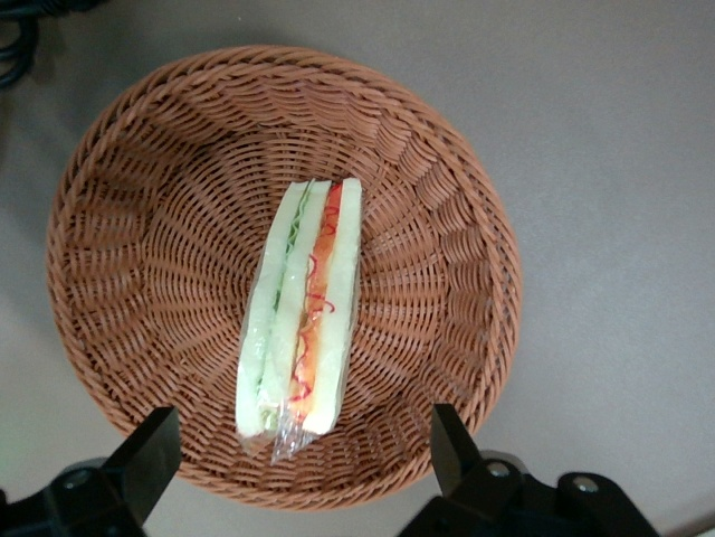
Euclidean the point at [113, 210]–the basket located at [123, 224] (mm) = 13
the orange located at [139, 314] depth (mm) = no orange in this image
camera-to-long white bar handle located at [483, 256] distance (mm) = not in the image
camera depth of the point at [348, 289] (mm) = 225
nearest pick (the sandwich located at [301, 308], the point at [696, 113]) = sandwich located at [301, 308]
